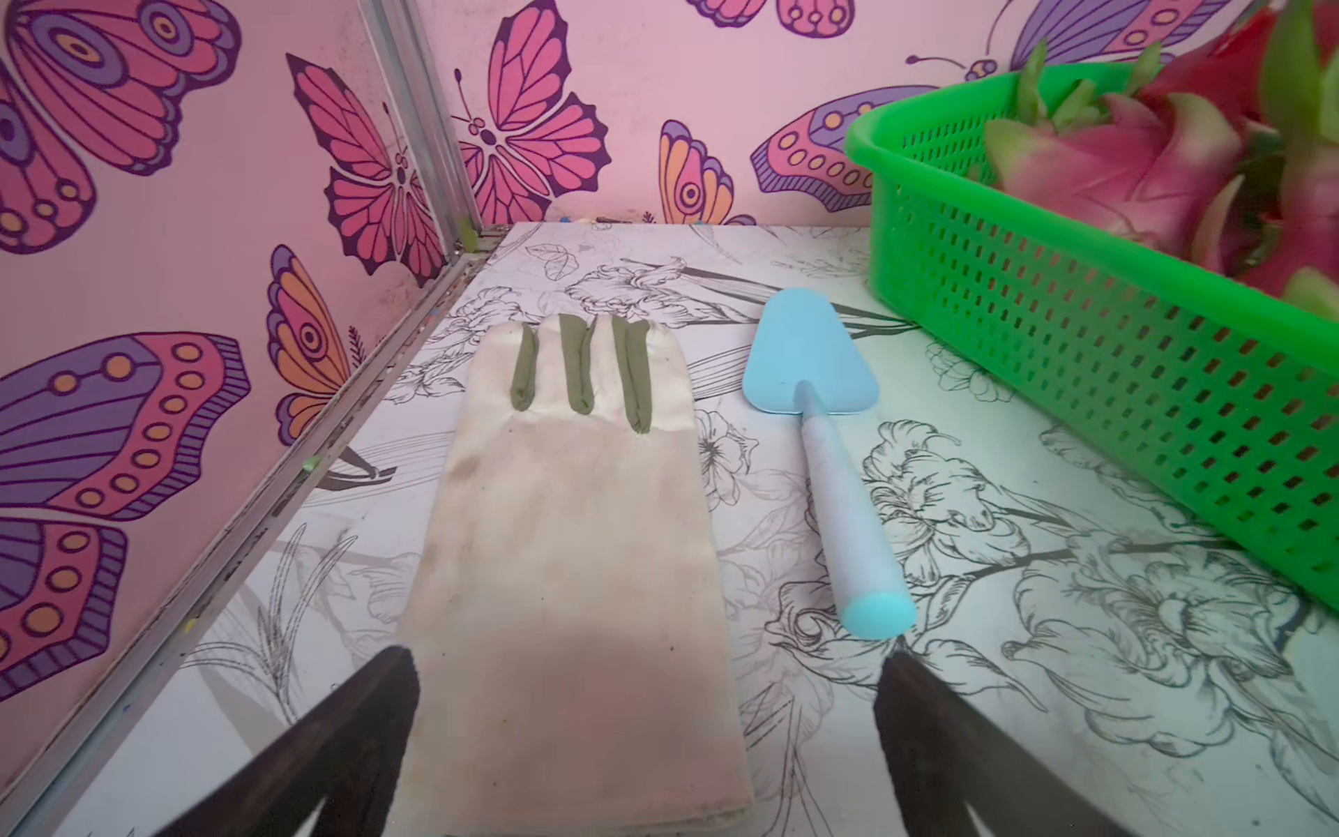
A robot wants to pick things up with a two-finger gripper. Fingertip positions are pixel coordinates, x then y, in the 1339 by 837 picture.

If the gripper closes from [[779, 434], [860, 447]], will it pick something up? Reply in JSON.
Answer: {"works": true}

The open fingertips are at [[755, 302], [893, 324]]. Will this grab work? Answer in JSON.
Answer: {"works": false, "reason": "slips"}

